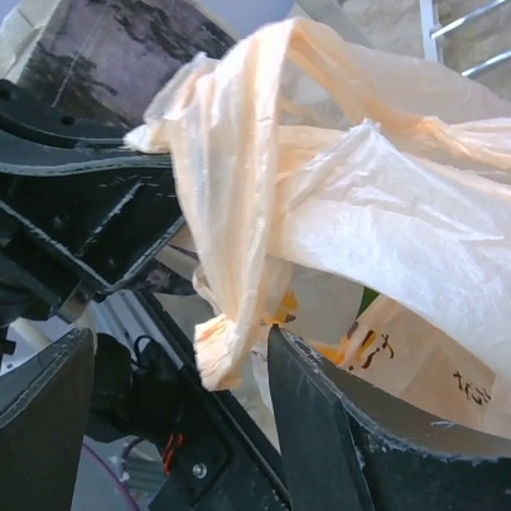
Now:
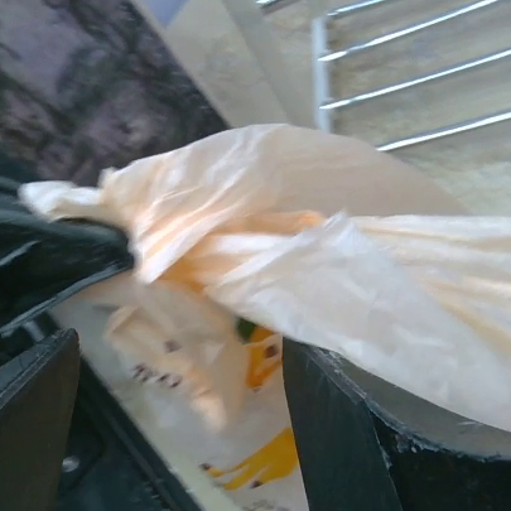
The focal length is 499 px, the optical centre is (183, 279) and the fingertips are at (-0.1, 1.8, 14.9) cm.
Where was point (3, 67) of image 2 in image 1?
[103, 102]
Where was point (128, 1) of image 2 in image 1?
[207, 21]
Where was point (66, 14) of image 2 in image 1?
[152, 45]
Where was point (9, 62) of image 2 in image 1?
[108, 97]
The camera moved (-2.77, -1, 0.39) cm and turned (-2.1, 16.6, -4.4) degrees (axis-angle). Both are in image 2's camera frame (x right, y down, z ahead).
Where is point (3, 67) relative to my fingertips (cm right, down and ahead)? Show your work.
Match in image 1: (103, 102)
Lens distortion: small
With the camera's turn undone = (103, 102) rotated by (2.1, -16.6, 4.4) degrees = (-43, 51)
Shift in x = -43 − 3 = -46 px
Pixels from centre = -43 − 183 = -226 px
Depth = (focal length × move right − pixels from centre × move ahead) ÷ shift = (499 × (-2.77) − (-226) × 0.39) ÷ (-46) = (-1382.23 − (-88.14)) ÷ (-46) = -1294.09 ÷ (-46) = 28.1 cm
Right of the camera = (x − centre x) × depth ÷ focal length = (3 − 183) × 28.1 ÷ 499 = -10.1 cm
Down from the camera = (y − centre y) × depth ÷ focal length = (67 − 279) × 28.1 ÷ 499 = -11.9 cm
Offset = (right, down, depth) − fingertips = (-10.1, -11.9, 28.1) − (-0.1, 1.8, 14.9) = (-10.0, -13.7, 13.2) cm
Would the fingertips close on that exact spot? no
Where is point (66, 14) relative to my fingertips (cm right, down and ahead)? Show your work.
Match in image 1: (152, 45)
Lens distortion: small
With the camera's turn undone = (152, 45) rotated by (2.1, -16.6, 4.4) degrees = (19, 0)
Shift in x = 19 − 66 = -47 px
Pixels from centre = 19 − 183 = -164 px
Depth = (focal length × move right − pixels from centre × move ahead) ÷ shift = (499 × (-2.77) − (-164) × 0.39) ÷ (-47) = (-1382.23 − (-63.96)) ÷ (-47) = -1318.27 ÷ (-47) = 28.0 cm
Right of the camera ≈ -6.7 cm
Down from the camera ≈ -15.0 cm
Offset = (right, down, depth) − fingertips = (-6.7, -15.0, 28.0) − (-0.1, 1.8, 14.9) = (-6.6, -16.8, 13.1) cm
Would the fingertips close on that exact spot? no
